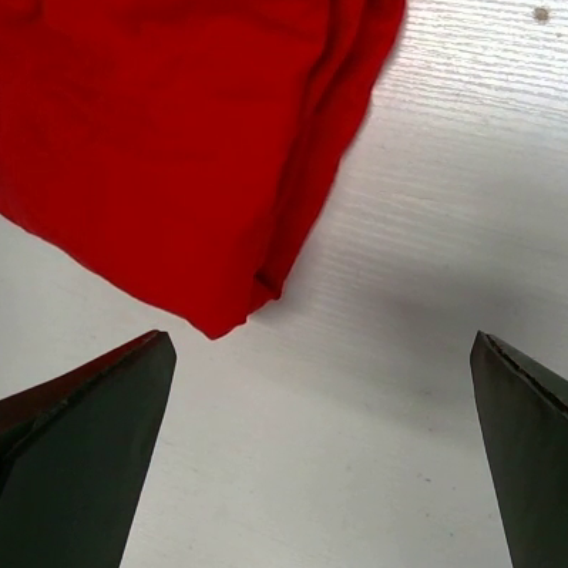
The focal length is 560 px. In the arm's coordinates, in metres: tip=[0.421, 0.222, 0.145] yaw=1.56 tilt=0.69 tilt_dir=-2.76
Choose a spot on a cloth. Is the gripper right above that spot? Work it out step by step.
Cloth: pixel (150, 96)
Going straight down, the gripper lands at: (411, 252)
Gap right in the image: about -0.112 m
Gap up in the image: about 0.071 m
Image right, in the arm's axes = (cos(yaw), sin(yaw)) = (cos(1.56), sin(1.56)) = (0.011, 1.000)
Image up, in the arm's axes = (-sin(yaw), cos(yaw)) = (-1.000, 0.011)
Move = gap right * image right + gap up * image up = -0.112 * (0.011, 1.000) + 0.071 * (-1.000, 0.011) = (-0.072, -0.111) m
Target = tip + move = (0.421, 0.222) + (-0.072, -0.111) = (0.349, 0.111) m
Distance to move = sqrt((-0.072)^2 + (-0.111)^2) = 0.132 m
Lined up (within 0.02 m)? 0.132 >= 0.02, so no
